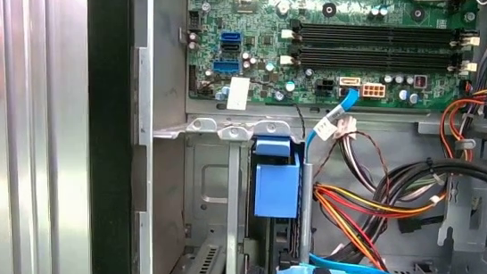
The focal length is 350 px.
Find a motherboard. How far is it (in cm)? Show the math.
Position in the image: (306, 12)
Opposite edges: (188, 11), (476, 21)
Apparent span = sqrt((476 - 188)^2 + (21 - 11)^2) = 288 px
Physical span ≈ 24.1 cm
Distance from the camera = focal length * physical span / apparent span = 350 * 24.1 / 288 = 29.3 cm
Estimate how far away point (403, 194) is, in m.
0.306
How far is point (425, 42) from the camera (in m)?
0.292
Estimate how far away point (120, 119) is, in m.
0.156
